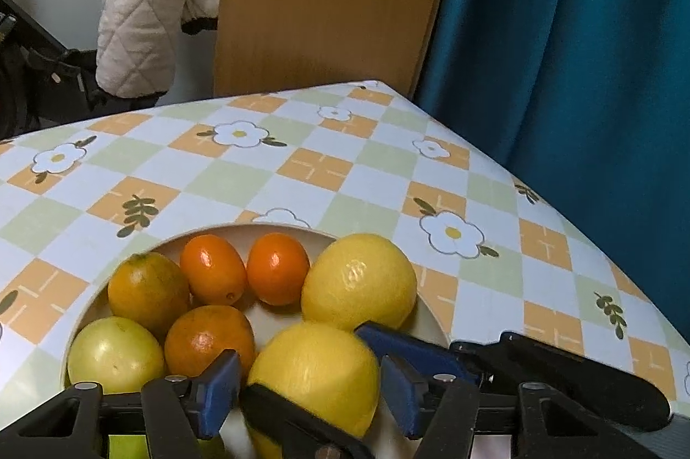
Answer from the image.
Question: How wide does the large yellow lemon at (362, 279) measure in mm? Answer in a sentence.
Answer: Edge to edge, the large yellow lemon at (362, 279) spans 57 mm.

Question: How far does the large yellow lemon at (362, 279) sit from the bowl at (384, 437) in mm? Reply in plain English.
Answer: Straight-line distance, the bowl at (384, 437) to the large yellow lemon at (362, 279): 77 mm.

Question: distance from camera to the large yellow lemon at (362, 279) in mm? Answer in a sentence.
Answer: In this image, the depth of the large yellow lemon at (362, 279) is roughly 196 mm.

